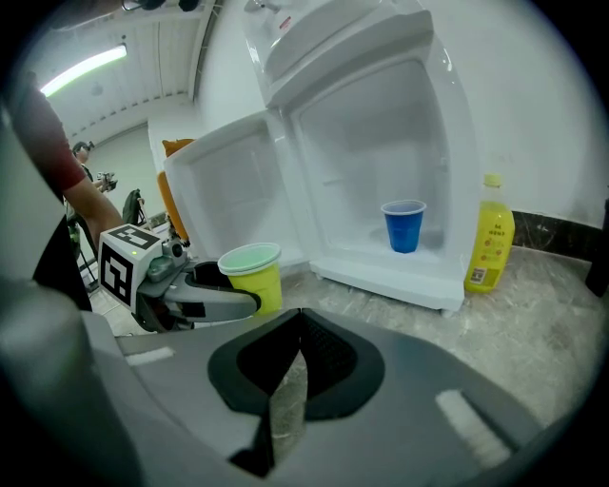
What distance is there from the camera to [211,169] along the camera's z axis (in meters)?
0.292

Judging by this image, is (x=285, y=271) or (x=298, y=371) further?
(x=285, y=271)

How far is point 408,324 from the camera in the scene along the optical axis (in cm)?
17.6

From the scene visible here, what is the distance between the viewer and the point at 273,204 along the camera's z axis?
328 millimetres

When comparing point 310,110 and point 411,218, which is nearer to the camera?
point 411,218

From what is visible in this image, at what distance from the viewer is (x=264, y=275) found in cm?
14.8

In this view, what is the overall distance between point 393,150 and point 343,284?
1.085ft

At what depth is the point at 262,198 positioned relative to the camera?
1.062ft

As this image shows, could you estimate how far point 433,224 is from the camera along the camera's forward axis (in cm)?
26.4

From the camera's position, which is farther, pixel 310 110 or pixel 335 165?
pixel 335 165

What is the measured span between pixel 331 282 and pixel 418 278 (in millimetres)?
181

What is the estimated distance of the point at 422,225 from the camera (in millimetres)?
280

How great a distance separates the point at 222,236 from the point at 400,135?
0.494 m

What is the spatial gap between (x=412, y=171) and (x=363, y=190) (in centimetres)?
13.4

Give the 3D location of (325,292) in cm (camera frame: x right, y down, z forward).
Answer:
(5.0, 11.9, 30.1)

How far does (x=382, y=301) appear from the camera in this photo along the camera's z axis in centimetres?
23.5

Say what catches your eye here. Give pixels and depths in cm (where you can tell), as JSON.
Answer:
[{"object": "yellow bottle", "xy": [488, 245]}, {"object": "blue cup", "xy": [403, 224], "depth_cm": 19.8}]

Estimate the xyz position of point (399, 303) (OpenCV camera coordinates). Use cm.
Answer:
(17.1, 11.7, 21.6)
